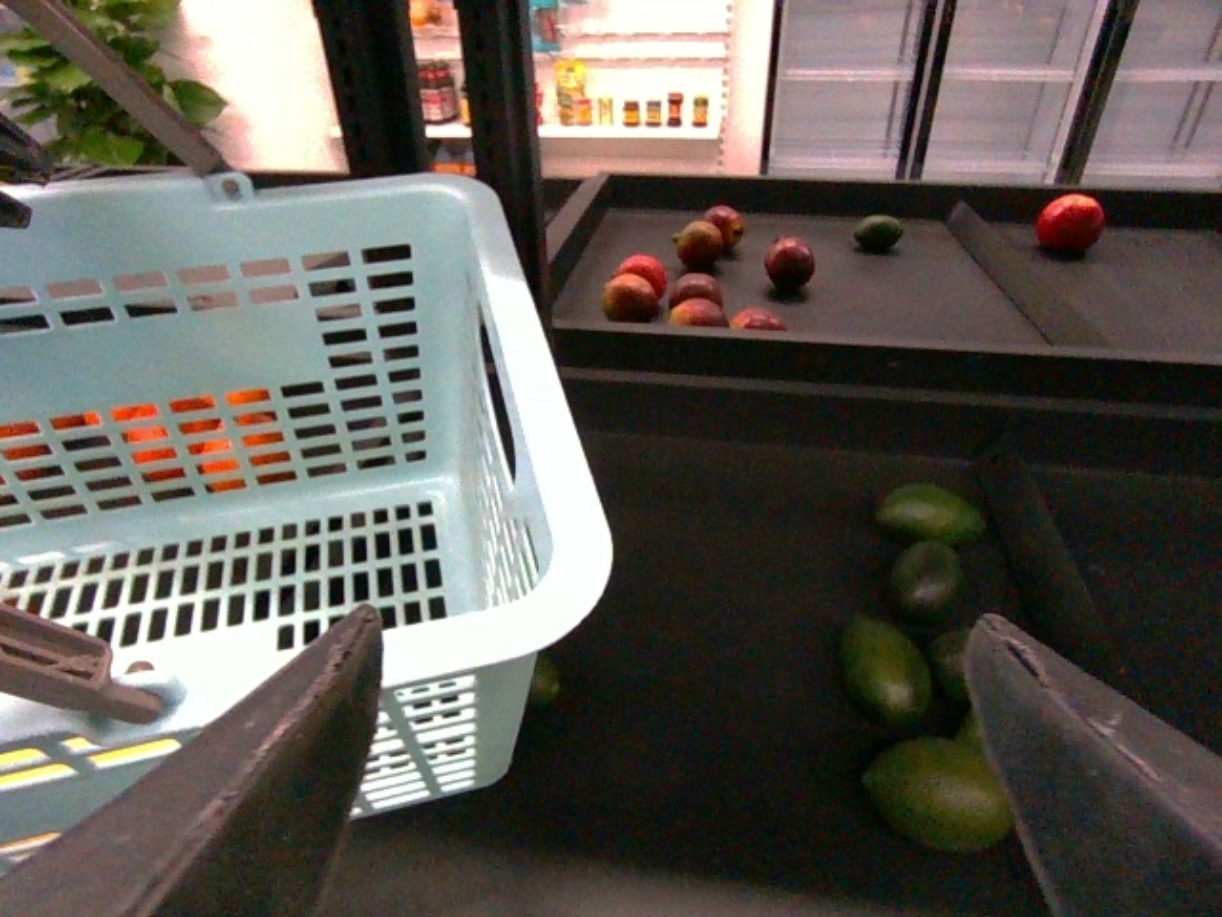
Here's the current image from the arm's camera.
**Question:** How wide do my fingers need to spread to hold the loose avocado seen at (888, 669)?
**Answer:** 83 millimeters

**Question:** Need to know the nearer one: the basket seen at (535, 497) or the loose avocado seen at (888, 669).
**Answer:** the basket

